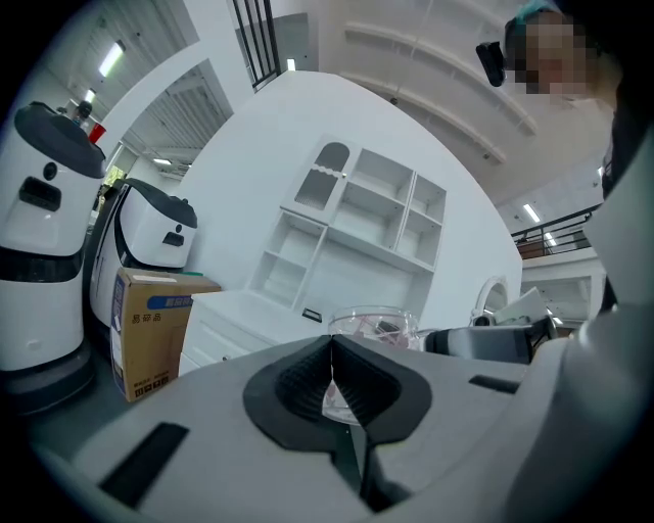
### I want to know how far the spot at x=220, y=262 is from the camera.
approx. 1032mm

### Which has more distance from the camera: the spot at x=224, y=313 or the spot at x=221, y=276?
the spot at x=221, y=276

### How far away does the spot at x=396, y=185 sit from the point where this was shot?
approx. 1100mm

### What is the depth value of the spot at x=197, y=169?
approx. 1143mm

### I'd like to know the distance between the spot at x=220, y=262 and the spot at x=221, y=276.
approx. 109mm

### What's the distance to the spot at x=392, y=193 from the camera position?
approx. 1115mm

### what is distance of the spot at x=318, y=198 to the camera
approx. 853mm

